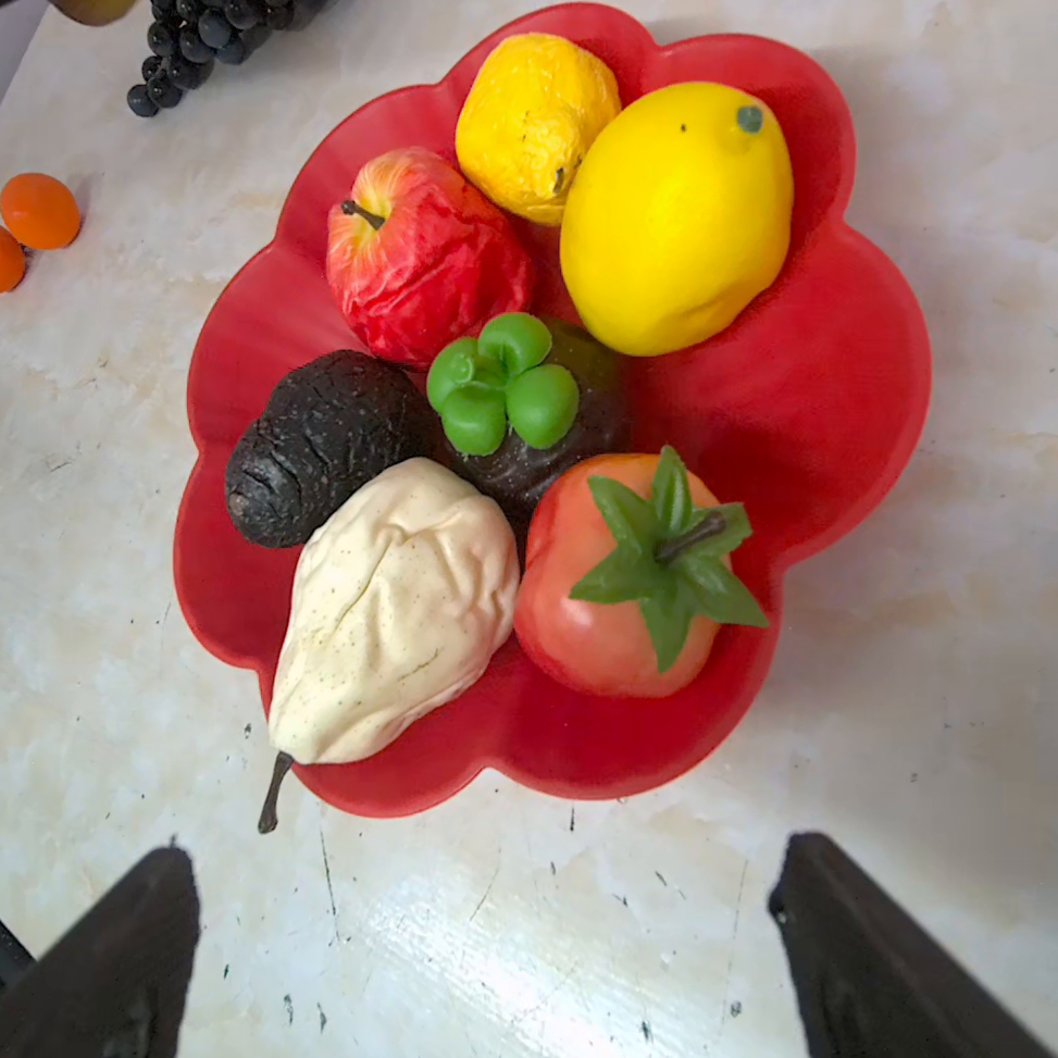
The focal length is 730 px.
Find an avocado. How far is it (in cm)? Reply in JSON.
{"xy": [344, 423], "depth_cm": 23.9}
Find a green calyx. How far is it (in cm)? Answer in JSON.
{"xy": [670, 572], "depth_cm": 17.3}
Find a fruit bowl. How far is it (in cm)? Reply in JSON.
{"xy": [793, 405], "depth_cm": 21.2}
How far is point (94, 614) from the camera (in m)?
0.362
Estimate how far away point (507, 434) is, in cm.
21.7
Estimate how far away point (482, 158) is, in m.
0.248
